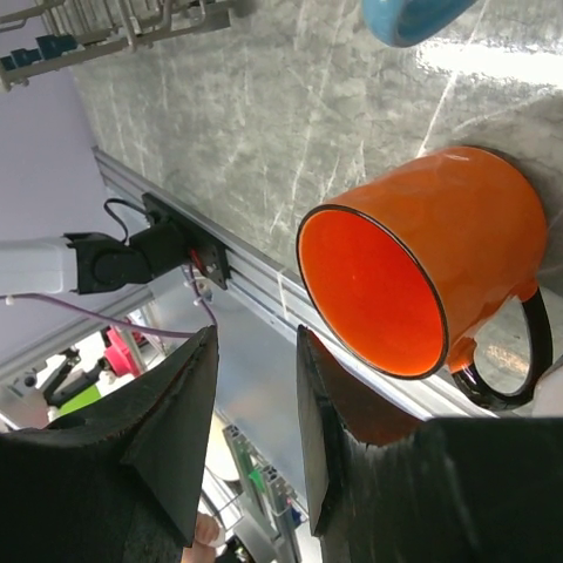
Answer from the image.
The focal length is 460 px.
- The orange mug at 418,302 would linger in the frame longest under a pan in which direction, left or right?
- right
- Trimming the picture strip by strip from its top, does the light blue mug at 399,22 survive longer than the orange mug at 418,302?
- no
